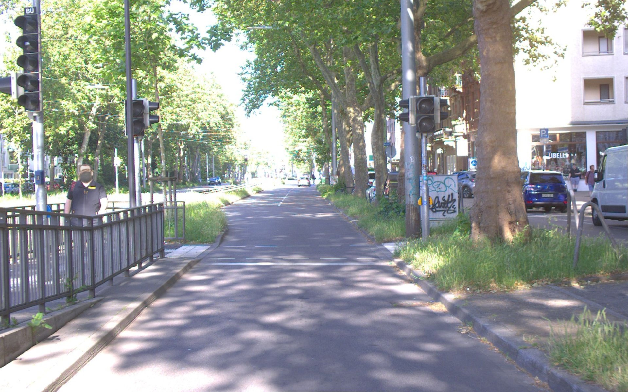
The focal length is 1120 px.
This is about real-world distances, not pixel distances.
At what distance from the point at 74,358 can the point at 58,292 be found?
1990mm

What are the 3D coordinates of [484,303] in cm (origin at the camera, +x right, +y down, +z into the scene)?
(200, 128, 1294)

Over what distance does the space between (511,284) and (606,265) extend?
1.64m

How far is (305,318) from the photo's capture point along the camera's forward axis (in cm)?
1273

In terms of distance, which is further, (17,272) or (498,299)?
(498,299)

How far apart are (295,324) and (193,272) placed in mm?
5947

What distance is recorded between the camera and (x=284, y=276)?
18.0 m

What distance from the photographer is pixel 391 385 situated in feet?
28.2

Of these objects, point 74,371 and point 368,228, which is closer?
point 74,371

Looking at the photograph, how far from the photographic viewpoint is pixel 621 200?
96.3ft

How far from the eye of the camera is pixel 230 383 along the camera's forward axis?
8595 millimetres

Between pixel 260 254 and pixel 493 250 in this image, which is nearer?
pixel 493 250

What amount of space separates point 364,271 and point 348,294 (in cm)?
376

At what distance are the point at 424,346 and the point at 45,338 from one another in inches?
138

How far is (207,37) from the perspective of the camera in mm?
29896

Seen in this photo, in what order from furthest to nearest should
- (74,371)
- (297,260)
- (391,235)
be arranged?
(391,235)
(297,260)
(74,371)

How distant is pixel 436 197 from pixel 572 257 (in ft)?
25.9

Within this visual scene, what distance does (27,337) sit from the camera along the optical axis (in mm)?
8972

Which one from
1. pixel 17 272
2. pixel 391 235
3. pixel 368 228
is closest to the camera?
pixel 17 272

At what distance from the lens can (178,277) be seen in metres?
16.7

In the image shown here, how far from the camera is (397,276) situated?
1798cm

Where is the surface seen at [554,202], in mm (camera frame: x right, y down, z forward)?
(9212, 372, 42507)

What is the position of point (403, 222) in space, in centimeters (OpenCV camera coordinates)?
(246, 81, 3007)
